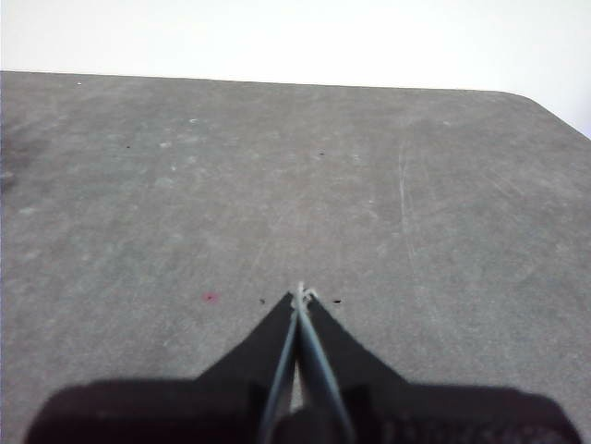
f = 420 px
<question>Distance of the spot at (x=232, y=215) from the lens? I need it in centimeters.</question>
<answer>Estimated at 38.1 centimeters.</answer>
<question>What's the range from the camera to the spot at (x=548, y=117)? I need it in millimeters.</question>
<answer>659 millimeters, roughly.</answer>
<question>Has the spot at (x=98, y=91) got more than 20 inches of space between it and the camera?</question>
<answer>yes</answer>
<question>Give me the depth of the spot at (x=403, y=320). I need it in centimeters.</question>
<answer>Estimated at 28.8 centimeters.</answer>
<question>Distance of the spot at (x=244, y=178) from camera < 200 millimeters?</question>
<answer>no</answer>
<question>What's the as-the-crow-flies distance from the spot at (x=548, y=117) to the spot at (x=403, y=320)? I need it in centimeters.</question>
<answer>That's roughly 54.1 centimeters.</answer>
